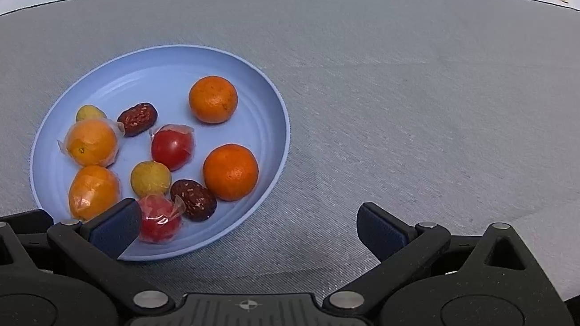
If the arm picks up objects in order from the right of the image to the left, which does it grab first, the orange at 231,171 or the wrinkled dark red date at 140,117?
The orange
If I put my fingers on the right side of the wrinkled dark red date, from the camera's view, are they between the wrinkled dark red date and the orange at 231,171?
Yes
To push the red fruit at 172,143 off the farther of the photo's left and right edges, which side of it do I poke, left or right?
Left
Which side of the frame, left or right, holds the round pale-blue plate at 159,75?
Left
